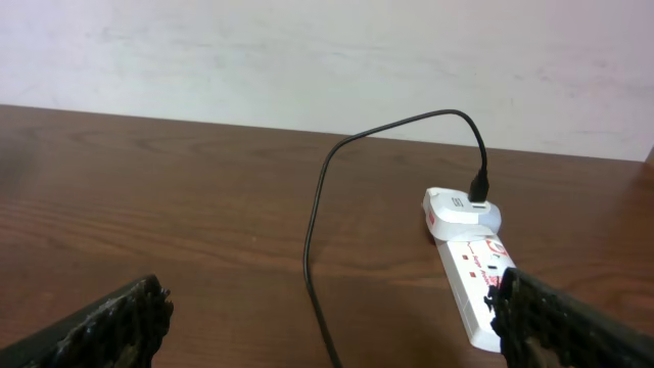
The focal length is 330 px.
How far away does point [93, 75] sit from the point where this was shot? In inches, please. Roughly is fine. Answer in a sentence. Point [93, 75] lies at roughly 23 inches from the camera.
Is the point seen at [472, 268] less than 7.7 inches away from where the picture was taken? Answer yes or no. No
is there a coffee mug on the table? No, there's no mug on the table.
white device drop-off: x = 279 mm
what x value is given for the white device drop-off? The drop-off x value is 279 mm.
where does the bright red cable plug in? The cable is actually black, and it plugs into the top of the white device on the right.
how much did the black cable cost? Can't tell from the photo.
